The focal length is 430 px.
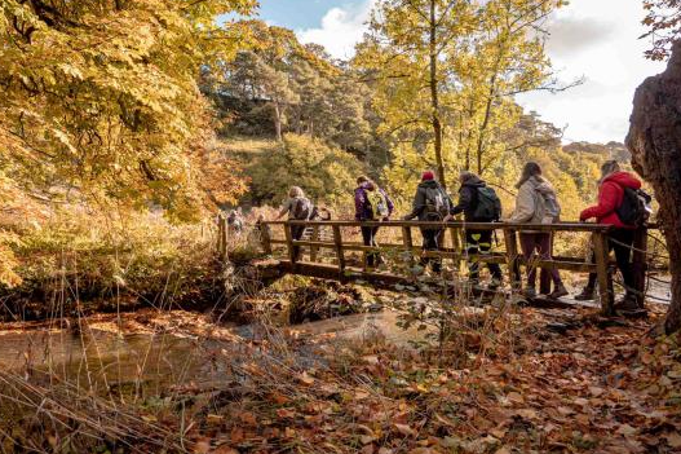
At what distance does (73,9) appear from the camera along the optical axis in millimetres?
6361

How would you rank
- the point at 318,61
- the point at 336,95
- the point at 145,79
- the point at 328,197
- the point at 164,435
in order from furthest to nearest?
the point at 336,95 → the point at 328,197 → the point at 318,61 → the point at 145,79 → the point at 164,435

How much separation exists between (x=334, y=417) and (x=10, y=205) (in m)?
4.06

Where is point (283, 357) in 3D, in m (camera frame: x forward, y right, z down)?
(4.13, -0.55, 1.24)

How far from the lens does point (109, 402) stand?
3.03 m

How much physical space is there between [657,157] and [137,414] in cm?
460

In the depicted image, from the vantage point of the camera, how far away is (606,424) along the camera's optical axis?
2.82m

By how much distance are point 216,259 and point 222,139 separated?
3380 centimetres

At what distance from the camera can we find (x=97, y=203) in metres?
7.16

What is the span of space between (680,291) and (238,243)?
30.0ft

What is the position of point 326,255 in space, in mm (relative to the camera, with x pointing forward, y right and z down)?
(12712, -428, 830)

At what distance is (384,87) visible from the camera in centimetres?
1032

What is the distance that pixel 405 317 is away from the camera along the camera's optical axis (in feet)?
14.0

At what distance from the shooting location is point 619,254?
16.7 feet

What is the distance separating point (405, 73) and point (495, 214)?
495cm

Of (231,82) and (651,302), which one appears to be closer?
(651,302)

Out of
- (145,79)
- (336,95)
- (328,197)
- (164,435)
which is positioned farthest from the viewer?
(336,95)

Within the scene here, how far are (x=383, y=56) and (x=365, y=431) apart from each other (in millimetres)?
8979

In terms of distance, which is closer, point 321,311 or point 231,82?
point 321,311

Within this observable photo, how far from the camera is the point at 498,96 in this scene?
11.1 m

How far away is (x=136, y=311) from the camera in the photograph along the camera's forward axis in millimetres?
8953

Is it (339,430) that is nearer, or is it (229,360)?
(339,430)

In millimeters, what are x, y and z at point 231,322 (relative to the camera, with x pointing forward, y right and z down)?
(8316, -2101, 1843)
